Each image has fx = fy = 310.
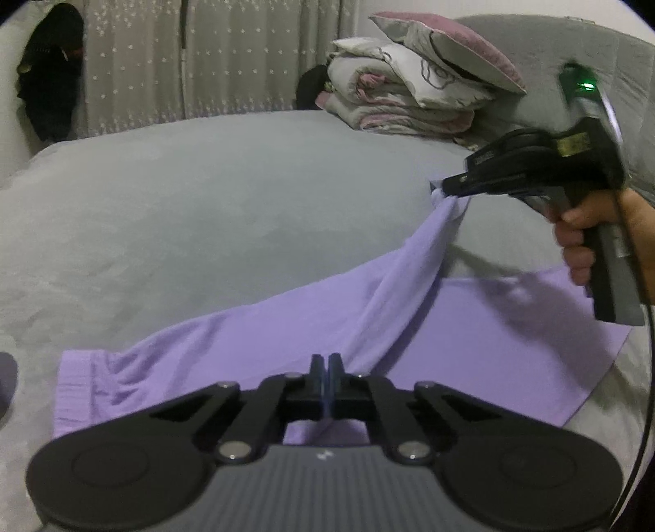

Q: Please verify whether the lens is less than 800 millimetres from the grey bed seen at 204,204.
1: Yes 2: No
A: 1
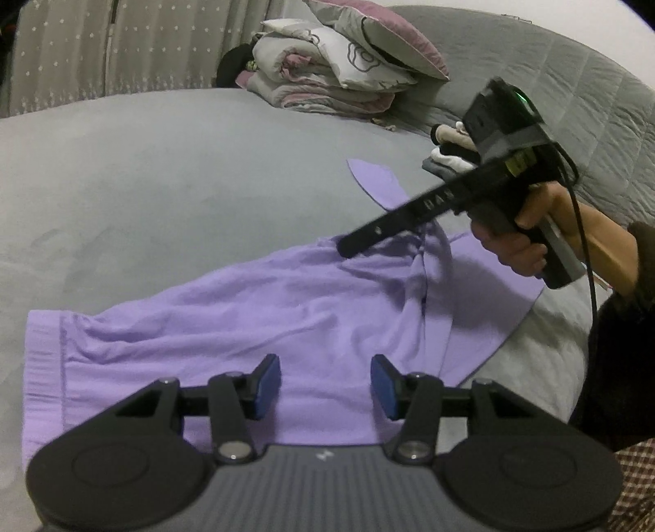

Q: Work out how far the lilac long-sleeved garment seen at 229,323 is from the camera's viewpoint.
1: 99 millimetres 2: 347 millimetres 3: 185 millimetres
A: 3
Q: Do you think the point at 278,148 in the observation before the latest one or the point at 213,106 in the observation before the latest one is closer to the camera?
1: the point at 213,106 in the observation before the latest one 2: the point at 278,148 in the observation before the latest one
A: 2
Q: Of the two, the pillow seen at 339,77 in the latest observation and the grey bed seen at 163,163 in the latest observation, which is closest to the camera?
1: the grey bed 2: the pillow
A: 1
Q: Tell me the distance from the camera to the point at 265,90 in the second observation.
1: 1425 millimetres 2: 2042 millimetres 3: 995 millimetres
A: 3
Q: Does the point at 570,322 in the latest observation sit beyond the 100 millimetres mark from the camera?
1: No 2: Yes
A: 2
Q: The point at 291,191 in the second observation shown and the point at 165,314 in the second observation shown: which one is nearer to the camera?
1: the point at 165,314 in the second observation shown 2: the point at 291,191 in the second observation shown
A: 1
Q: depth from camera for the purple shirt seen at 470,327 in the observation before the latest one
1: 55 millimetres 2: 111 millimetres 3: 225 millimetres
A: 3
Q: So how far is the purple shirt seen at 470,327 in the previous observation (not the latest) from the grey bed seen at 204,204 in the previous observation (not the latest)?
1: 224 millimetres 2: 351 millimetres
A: 2
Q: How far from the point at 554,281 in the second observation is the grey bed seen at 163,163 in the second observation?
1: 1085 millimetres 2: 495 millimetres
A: 2
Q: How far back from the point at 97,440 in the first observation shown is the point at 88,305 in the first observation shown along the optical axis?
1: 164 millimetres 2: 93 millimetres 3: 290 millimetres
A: 1
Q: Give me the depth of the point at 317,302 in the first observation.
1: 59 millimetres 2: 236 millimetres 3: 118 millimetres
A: 2
